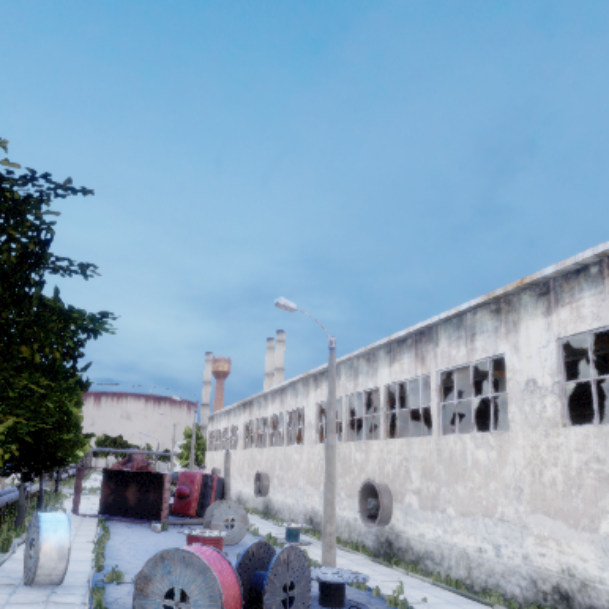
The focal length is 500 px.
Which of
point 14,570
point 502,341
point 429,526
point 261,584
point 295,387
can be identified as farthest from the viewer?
point 295,387

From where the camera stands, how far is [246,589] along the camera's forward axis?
419 inches

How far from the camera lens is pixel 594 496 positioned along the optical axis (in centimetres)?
1416

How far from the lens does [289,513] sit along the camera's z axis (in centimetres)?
3361

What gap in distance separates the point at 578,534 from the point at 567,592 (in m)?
1.66

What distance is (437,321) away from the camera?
21225 mm

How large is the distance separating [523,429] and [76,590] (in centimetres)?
1438

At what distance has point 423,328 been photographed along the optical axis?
22.3 m

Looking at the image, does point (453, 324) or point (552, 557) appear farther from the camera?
point (453, 324)

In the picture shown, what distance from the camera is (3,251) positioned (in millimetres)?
5308

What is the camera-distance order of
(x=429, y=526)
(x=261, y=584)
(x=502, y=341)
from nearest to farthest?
(x=261, y=584) → (x=502, y=341) → (x=429, y=526)

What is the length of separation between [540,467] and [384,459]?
351 inches

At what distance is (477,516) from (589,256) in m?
9.08

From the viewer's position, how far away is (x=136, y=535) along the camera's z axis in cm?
2364

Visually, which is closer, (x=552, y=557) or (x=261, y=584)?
(x=261, y=584)

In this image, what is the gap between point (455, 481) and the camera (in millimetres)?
19101

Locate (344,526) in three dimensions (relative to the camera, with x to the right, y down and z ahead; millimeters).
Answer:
(2018, 11857, 26210)

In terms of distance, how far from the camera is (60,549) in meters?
12.7

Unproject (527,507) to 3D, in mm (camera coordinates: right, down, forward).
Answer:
(6655, 6288, 15981)

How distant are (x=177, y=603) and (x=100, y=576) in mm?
7611

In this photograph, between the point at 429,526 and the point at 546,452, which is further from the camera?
the point at 429,526

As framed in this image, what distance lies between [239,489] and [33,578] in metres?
35.6

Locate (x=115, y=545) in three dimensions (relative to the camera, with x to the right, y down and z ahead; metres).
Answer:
(-8.41, 10.79, 20.50)
